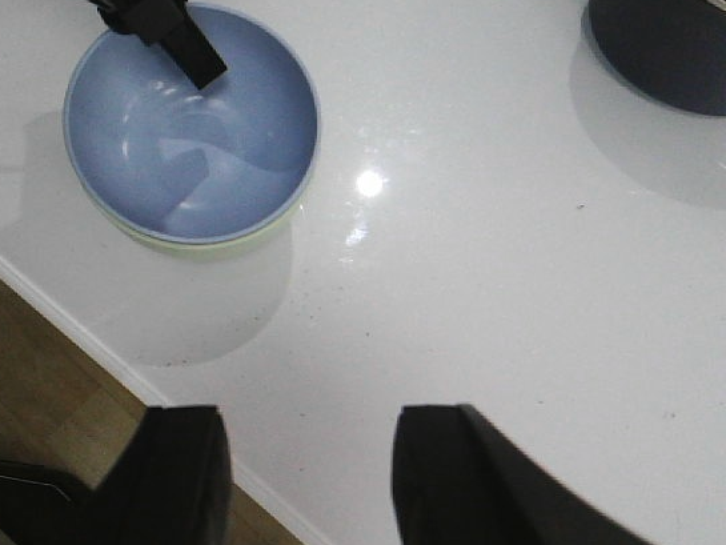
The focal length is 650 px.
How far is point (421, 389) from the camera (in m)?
0.37
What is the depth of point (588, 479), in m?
0.36
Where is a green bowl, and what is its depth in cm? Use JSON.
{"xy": [193, 244], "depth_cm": 33.7}
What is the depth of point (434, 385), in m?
0.37
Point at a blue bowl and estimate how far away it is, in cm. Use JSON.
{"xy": [207, 133], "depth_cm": 40.2}
